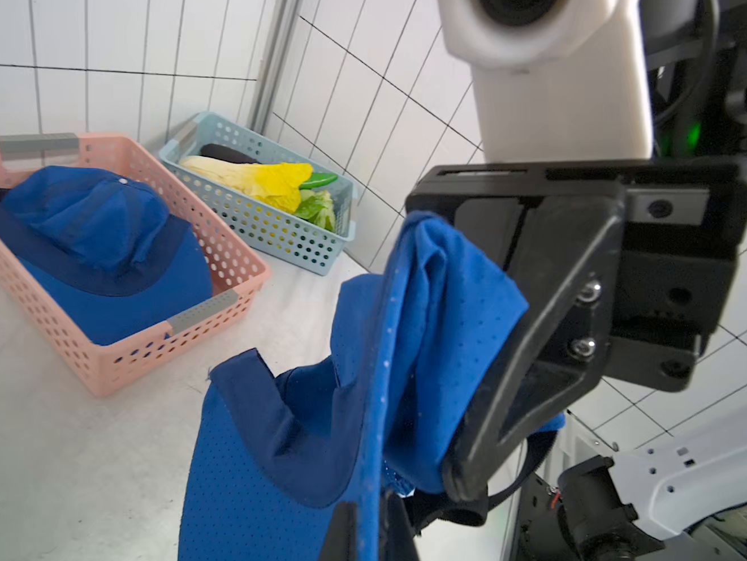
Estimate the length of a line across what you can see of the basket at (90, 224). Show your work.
Physical size ≈ 28.6 cm
Opposite edges: (16, 135), (192, 345)
Size in pixels = √((192 - 16)² + (345 - 135)²) = 274 px
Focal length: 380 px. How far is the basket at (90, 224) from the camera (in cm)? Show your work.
Depth = focal length · physical size / size in pixels = 380 · 28.6 / 274 = 39.7 cm
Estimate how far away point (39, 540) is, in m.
0.28
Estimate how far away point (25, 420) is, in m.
0.32
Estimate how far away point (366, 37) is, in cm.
61.5
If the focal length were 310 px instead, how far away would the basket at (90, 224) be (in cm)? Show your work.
Depth = focal length · physical size / size in pixels = 310 · 28.6 / 274 = 32.4 cm
